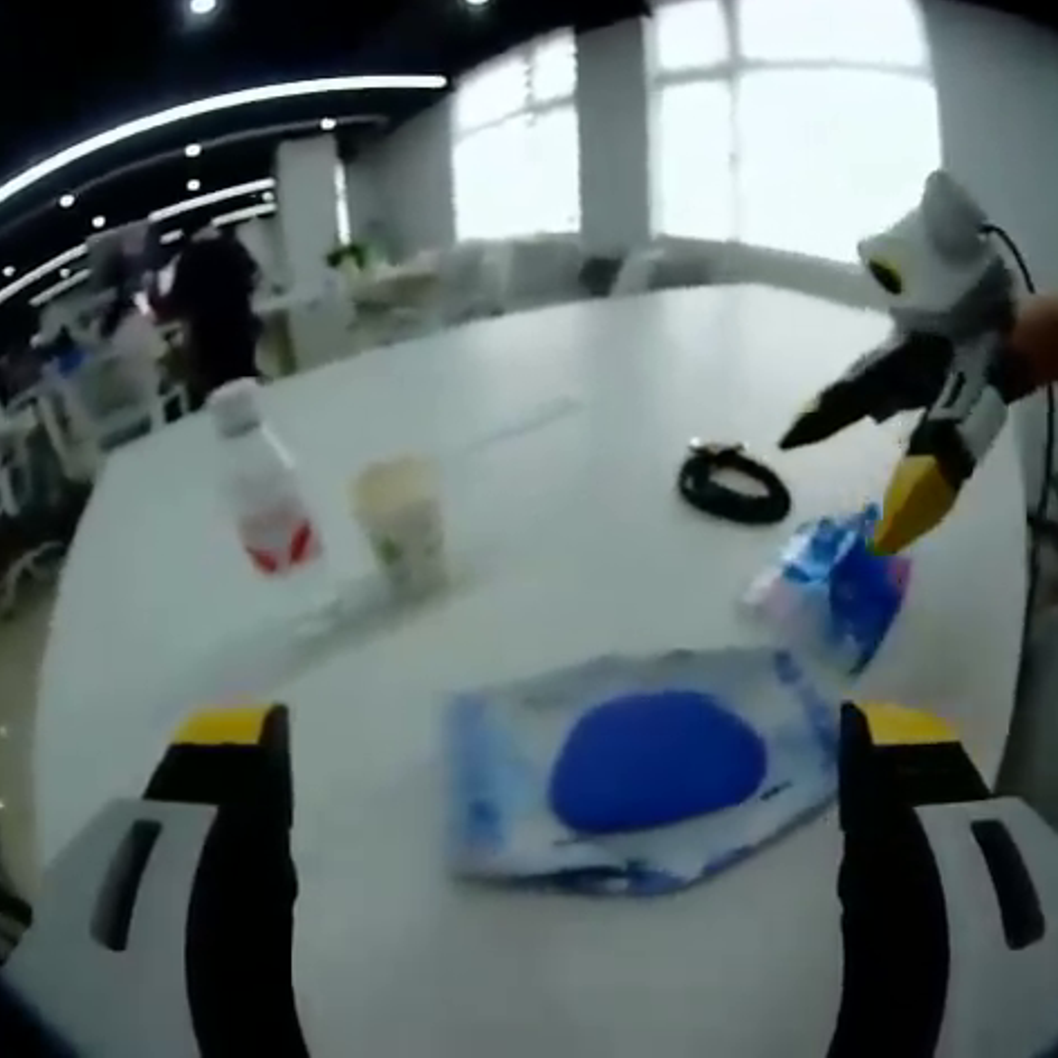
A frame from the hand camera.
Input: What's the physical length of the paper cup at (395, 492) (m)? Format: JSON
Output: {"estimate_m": 0.099}
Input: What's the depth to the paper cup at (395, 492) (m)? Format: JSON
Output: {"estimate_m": 0.306}
